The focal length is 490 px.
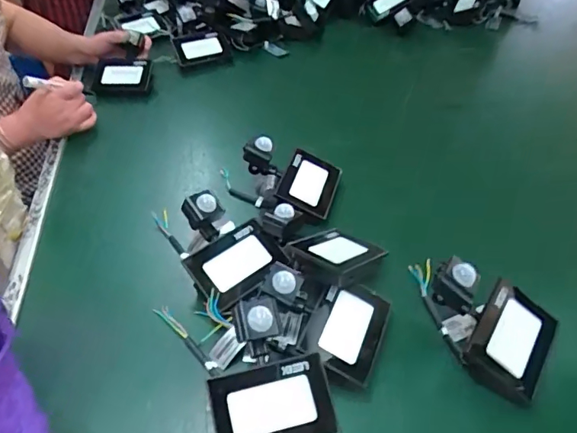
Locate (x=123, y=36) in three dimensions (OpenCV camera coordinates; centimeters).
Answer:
(-30.8, -33.7, 89.7)

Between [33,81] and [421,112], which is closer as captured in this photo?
[33,81]

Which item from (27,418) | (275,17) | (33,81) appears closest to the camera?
(27,418)

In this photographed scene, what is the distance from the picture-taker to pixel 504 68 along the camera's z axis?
110.7cm

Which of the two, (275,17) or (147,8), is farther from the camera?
(147,8)

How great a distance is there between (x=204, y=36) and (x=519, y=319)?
770mm

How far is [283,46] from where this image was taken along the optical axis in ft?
3.225

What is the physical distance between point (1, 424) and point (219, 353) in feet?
0.785

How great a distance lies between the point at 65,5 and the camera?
4.395ft

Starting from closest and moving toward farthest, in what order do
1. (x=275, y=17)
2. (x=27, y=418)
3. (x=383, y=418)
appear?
1. (x=27, y=418)
2. (x=383, y=418)
3. (x=275, y=17)

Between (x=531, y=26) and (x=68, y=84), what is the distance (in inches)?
36.55

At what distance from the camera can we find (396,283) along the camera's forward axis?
56.8cm

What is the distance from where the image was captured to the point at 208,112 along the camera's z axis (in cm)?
91.5

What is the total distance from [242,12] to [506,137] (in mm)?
694

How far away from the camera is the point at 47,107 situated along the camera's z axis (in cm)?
77.5

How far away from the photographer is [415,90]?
3.616ft

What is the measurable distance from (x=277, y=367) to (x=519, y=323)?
0.244m

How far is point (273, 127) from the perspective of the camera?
2.916 feet

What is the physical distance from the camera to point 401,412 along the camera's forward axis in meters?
0.457

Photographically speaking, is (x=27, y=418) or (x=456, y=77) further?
(x=456, y=77)

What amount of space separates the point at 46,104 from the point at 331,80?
1.996 ft

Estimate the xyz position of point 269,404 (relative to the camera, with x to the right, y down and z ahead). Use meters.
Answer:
(-0.018, 0.170, 0.440)

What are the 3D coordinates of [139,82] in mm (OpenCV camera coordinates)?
(-280, -252, 904)
